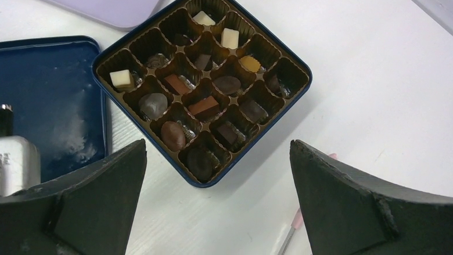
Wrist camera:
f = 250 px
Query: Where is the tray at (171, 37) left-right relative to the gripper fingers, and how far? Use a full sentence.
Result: The left/right gap between the gripper fingers and the tray at (171, 37) measures 6.0 cm to the left.
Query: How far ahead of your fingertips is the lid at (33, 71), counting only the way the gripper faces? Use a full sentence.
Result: The forward offset of the lid at (33, 71) from the gripper's fingertips along the tool axis is 15.8 cm.
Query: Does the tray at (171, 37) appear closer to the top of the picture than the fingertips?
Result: Yes.
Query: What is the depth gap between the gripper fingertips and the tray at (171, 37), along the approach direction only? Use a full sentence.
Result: Projected onto the approach axis, the distance from the fingertips to the tray at (171, 37) comes to 19.3 cm.
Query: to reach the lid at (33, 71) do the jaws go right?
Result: no
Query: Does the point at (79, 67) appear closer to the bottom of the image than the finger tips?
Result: No.
